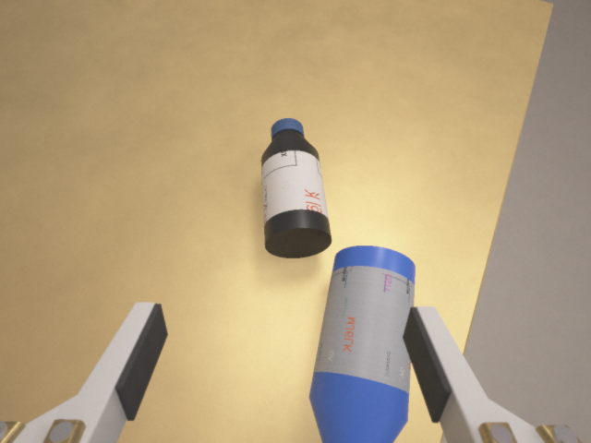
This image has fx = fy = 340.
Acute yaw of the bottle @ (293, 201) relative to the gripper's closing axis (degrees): 85
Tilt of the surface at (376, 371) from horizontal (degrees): 7
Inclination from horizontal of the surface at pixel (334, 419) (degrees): 46
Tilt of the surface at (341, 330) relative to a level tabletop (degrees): 39
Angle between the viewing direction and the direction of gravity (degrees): 31
